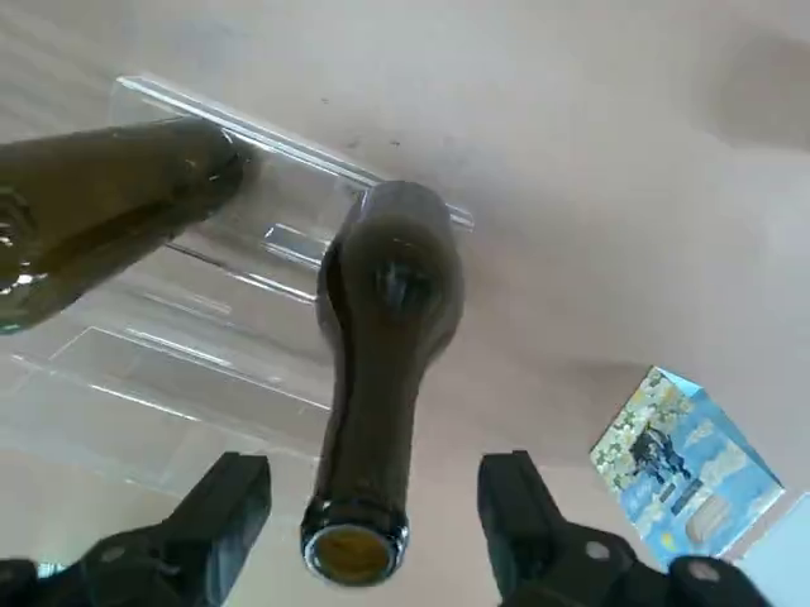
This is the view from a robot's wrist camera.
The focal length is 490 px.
Which lies at a shorter distance from the camera: the bottle or the packet?
=> The bottle
In the real world, how wide is the packet?
=> Approximately 154 mm
The bottle at x=108, y=209 to the packet at x=686, y=469, how far?
=> Approximately 447 mm
